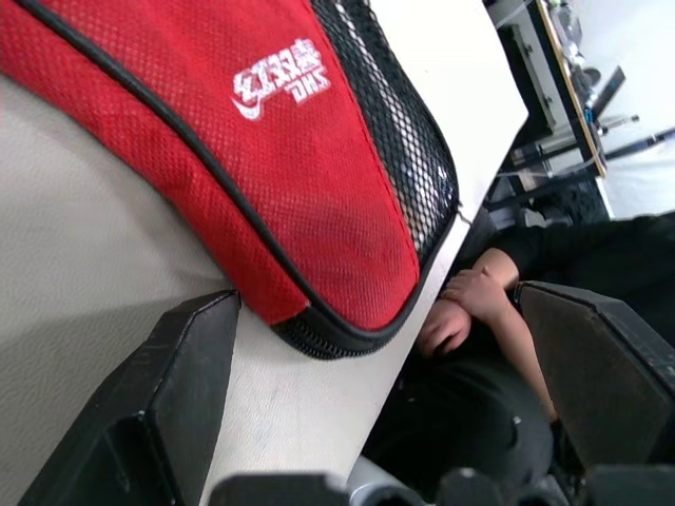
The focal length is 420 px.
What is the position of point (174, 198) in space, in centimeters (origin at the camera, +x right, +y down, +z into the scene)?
(-3.8, -1.3, 9.5)

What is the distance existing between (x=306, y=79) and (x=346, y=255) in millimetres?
53

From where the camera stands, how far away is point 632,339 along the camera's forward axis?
6.8cm

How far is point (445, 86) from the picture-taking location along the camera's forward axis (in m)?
0.286

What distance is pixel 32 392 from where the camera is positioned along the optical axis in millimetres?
76

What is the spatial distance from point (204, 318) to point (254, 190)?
3.3 centimetres

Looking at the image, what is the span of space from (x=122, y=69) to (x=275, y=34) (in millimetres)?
52

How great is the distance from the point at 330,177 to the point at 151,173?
4.8 centimetres

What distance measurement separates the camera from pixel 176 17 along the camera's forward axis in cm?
9.5

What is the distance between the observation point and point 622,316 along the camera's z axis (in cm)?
7.5

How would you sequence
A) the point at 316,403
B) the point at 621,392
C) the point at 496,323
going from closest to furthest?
the point at 621,392 < the point at 316,403 < the point at 496,323

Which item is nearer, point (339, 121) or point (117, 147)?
point (117, 147)

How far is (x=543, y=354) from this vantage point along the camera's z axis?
0.313ft

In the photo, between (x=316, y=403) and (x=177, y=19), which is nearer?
(x=177, y=19)

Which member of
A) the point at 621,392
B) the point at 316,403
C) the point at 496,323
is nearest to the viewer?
the point at 621,392

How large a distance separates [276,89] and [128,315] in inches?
2.72

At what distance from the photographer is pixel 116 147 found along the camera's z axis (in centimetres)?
8.9

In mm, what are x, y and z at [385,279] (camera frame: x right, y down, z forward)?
(15, 7, 130)

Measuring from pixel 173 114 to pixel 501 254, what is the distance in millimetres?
853

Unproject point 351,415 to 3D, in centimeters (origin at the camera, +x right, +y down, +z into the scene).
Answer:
(0.4, 5.4, 13.8)

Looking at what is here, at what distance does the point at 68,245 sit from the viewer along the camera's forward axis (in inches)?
3.35

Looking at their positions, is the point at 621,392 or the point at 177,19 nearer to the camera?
the point at 621,392

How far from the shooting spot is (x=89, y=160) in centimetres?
8.9
